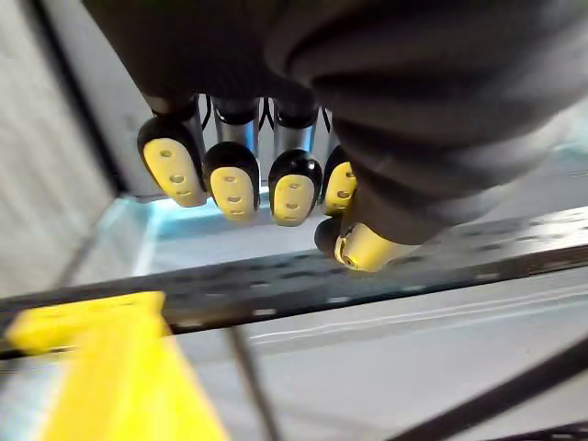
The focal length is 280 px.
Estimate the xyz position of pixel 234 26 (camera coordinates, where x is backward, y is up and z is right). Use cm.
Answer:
(-5.7, 4.2, -1.4)

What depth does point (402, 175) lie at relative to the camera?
0.206 ft

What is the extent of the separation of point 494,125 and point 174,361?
180 mm

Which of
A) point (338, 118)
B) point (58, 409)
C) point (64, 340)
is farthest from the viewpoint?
point (64, 340)

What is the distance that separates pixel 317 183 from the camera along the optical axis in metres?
0.12

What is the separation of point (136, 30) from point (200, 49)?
0.01 m

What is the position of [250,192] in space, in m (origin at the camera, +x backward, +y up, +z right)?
(-0.120, 0.016, -0.022)

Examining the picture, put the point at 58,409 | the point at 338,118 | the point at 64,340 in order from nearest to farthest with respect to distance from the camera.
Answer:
the point at 338,118 < the point at 58,409 < the point at 64,340

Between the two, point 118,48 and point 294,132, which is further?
point 294,132

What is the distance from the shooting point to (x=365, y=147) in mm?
63

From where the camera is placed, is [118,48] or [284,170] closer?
[118,48]

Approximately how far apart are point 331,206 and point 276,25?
8.4 cm

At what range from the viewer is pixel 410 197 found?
6.9cm

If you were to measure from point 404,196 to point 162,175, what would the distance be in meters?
0.09

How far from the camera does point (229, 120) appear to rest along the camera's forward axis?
120mm

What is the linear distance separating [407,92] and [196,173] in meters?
0.09

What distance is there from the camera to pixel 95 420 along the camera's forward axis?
96mm

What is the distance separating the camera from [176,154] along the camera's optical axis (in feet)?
0.33

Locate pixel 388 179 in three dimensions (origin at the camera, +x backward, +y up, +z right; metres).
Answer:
(-0.067, 0.012, 0.021)

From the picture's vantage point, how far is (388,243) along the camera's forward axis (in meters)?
0.09

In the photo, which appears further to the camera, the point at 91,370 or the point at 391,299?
the point at 391,299

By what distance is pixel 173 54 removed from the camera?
6.7cm
